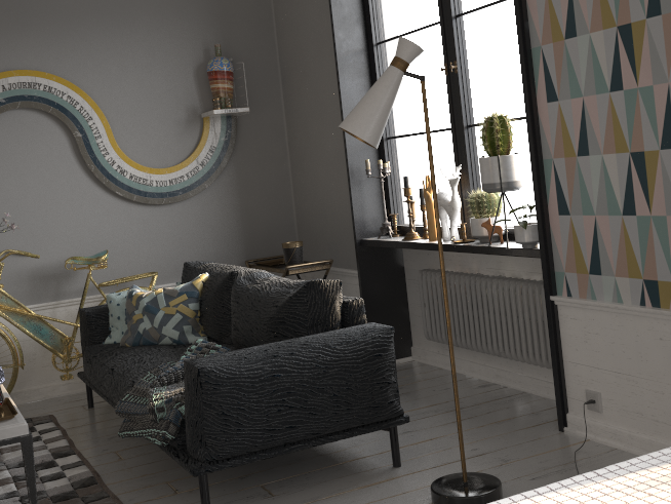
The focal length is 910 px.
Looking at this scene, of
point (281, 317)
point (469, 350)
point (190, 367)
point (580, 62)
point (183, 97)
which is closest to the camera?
point (190, 367)

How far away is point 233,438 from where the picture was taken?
344 cm

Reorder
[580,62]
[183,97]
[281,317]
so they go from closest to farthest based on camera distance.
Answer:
[580,62] < [281,317] < [183,97]

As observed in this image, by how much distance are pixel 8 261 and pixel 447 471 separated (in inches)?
127

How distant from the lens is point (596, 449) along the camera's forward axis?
3813 millimetres

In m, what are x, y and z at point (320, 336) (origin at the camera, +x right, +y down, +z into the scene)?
(-0.06, 0.34, 3.69)

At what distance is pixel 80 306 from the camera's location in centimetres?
564

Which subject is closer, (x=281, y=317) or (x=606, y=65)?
(x=606, y=65)

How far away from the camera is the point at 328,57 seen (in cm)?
567

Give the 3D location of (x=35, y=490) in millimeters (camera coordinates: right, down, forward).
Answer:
(-1019, 804, 3142)

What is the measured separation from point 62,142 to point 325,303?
8.82 feet

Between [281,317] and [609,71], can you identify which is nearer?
[609,71]

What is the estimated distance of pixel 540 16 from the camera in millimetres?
3840

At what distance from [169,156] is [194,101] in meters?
0.42

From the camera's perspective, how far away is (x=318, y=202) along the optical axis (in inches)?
240

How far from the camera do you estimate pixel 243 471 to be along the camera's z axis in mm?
3981

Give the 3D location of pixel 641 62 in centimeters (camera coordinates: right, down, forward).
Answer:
(115, -71, 338)

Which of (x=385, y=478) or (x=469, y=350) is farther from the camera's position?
(x=469, y=350)

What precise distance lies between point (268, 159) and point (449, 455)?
3.03 meters

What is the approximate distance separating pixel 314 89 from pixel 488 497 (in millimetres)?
3321

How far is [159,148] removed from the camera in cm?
602

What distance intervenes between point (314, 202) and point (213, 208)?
0.69 meters

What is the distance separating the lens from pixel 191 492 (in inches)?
150
